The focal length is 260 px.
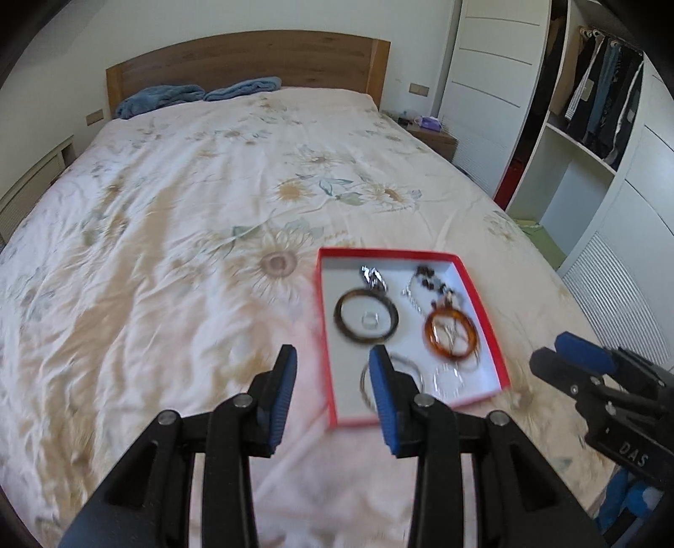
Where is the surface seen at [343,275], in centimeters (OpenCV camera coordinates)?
(1.3, -1.1, 33.6)

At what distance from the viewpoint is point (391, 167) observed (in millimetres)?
618

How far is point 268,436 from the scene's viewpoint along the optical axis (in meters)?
0.067

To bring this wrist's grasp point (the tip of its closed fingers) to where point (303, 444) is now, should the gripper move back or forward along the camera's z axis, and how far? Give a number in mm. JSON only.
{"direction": "forward", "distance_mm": 76}

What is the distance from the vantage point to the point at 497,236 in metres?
0.437

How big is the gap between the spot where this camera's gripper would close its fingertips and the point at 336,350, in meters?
0.146

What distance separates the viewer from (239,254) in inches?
13.58

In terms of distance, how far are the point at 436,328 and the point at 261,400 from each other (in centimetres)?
27.2

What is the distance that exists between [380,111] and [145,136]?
5.049 feet

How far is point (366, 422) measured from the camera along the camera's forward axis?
0.719 feet

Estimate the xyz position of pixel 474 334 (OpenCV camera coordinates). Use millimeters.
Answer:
(182, 66, 296)

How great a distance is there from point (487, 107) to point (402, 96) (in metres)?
0.664

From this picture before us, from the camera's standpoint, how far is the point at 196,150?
0.599 metres

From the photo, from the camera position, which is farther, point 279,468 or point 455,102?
point 455,102

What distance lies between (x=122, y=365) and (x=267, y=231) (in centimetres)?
28.4

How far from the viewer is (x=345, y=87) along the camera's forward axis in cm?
132.7

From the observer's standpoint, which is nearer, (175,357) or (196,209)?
(175,357)

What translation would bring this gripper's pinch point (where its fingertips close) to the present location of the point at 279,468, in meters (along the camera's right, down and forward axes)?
(-0.049, 0.134, 0.058)

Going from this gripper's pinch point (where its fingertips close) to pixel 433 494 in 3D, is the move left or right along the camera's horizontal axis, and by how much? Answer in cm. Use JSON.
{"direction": "right", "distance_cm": 2.3}

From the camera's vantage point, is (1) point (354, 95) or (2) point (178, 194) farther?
(1) point (354, 95)

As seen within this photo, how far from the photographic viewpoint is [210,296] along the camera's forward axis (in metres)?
0.299

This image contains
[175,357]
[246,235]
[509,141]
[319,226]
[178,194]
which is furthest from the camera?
[509,141]

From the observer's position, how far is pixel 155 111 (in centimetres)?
83.3

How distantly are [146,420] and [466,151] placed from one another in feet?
6.398

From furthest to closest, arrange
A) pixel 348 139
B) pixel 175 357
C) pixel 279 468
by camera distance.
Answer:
1. pixel 348 139
2. pixel 175 357
3. pixel 279 468

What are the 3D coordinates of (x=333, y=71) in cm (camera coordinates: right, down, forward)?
(0.1, -134.3, 122.6)

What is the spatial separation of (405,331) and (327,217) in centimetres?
22.8
